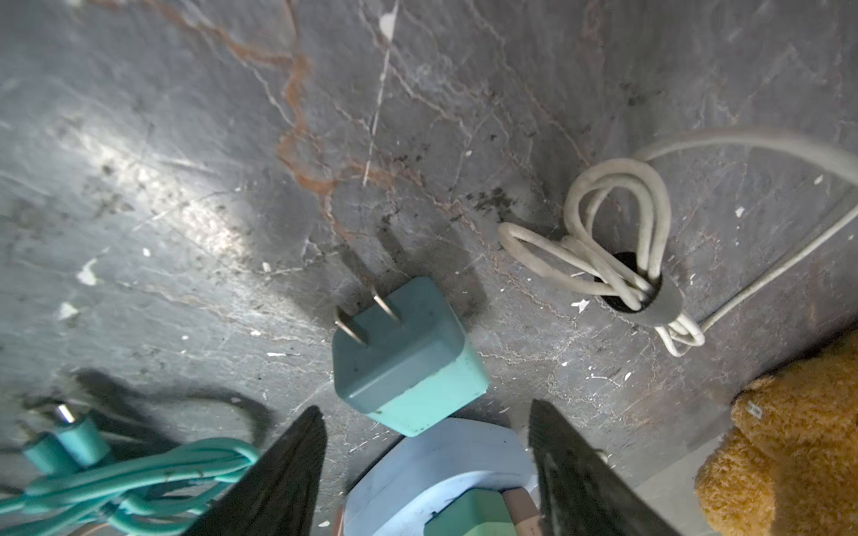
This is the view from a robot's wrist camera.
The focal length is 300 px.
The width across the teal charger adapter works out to 4 centimeters.
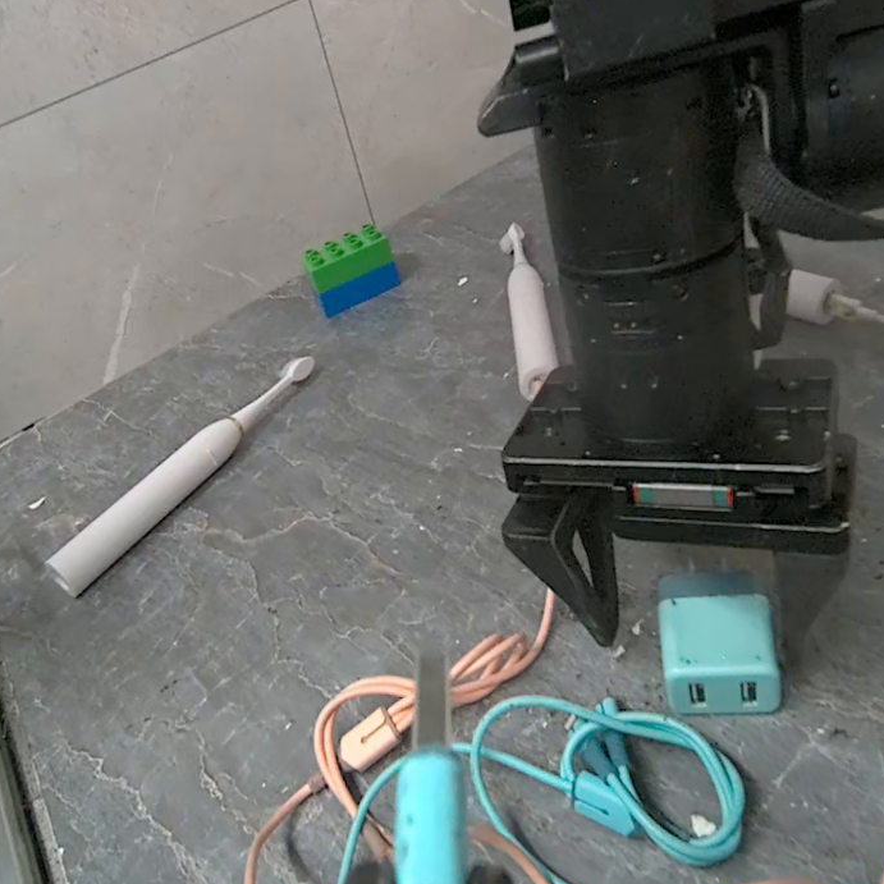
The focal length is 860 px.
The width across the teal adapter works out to 4 centimeters.
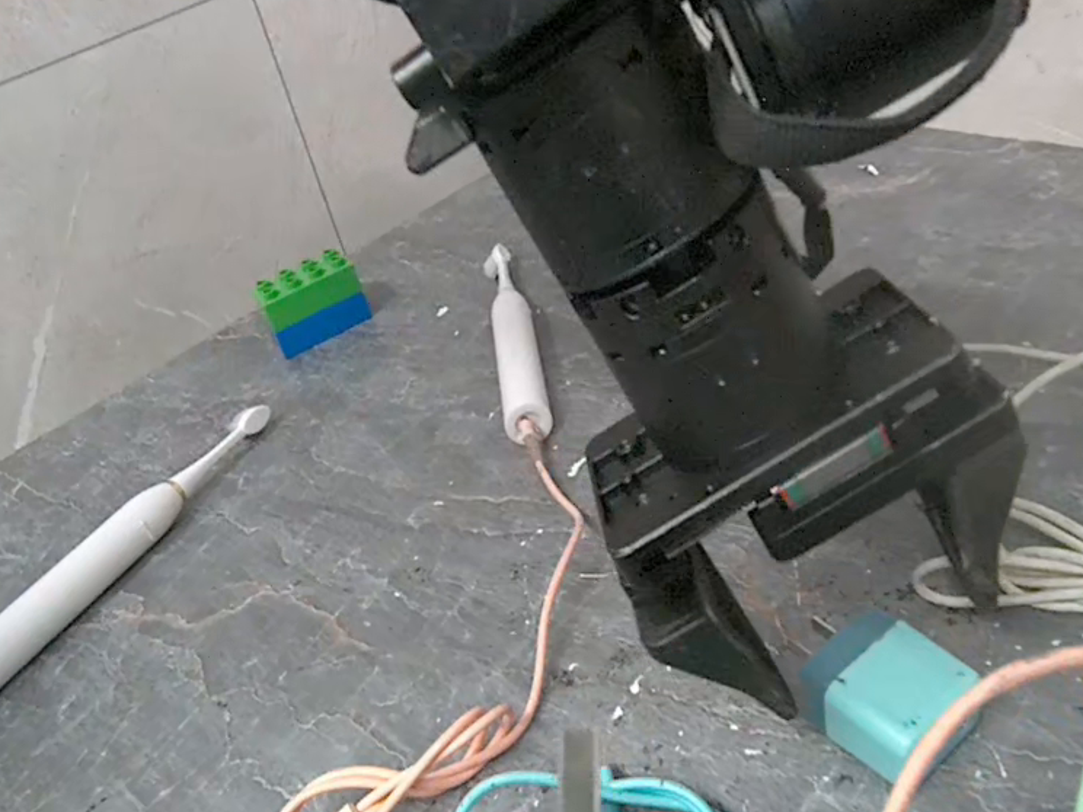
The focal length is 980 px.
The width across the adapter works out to 4 centimeters.
